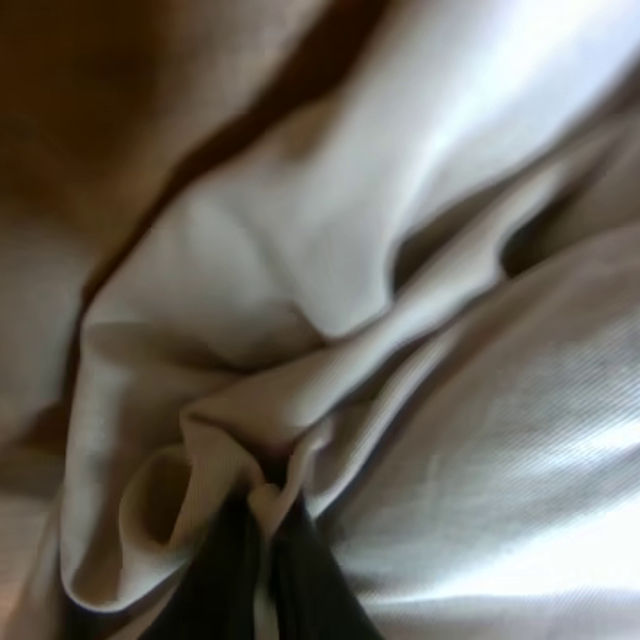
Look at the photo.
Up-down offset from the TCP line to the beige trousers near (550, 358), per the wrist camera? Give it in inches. 0.9 up
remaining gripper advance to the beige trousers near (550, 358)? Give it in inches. 0.6
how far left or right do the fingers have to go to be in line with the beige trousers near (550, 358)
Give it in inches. 2.0 to the right
